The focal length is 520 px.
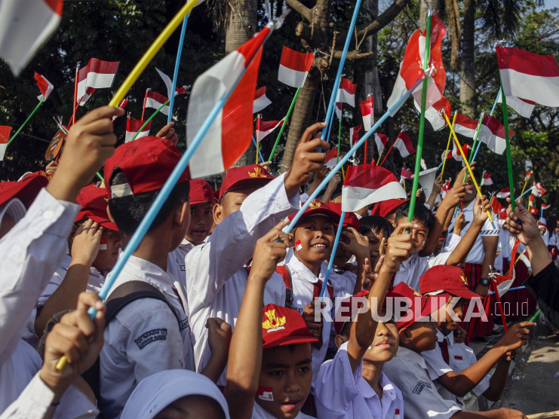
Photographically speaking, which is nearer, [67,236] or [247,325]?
[67,236]

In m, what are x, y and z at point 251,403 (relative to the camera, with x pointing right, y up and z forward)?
(-0.09, -0.60, 1.59)

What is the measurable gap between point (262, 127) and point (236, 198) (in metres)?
2.44

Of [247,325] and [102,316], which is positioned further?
[247,325]

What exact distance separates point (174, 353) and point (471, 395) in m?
2.72

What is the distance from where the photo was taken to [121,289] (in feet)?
4.96

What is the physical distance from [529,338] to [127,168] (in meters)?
6.99

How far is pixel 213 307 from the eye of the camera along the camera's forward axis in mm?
2102

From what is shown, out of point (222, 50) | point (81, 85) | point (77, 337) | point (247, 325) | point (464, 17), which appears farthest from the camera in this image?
point (464, 17)

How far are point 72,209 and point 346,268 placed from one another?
8.12 feet

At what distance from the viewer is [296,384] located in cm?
192

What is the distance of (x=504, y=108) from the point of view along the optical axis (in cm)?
201

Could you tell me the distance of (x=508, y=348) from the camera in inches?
108

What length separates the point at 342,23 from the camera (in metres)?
8.97

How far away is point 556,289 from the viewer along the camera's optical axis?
2.28 meters

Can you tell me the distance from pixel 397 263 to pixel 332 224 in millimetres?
1224

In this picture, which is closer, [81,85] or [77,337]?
[77,337]

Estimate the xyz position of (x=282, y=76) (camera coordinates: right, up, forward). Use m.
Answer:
(0.02, 1.03, 4.00)

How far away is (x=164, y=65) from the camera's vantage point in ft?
25.8

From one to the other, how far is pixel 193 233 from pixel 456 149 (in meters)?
3.99

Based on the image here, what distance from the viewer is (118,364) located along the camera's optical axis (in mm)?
1432

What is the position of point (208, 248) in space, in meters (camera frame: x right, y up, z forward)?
(-0.27, -0.15, 1.94)

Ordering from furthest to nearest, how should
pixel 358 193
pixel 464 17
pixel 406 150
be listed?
pixel 464 17 > pixel 406 150 > pixel 358 193
